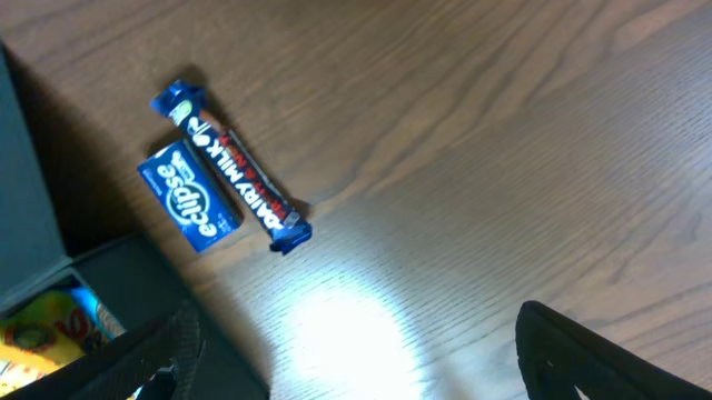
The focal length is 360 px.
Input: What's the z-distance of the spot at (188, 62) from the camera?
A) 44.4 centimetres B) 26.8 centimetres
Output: B
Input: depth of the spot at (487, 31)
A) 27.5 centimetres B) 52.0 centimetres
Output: A
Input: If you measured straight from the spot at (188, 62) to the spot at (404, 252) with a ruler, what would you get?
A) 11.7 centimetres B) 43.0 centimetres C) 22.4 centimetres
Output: C
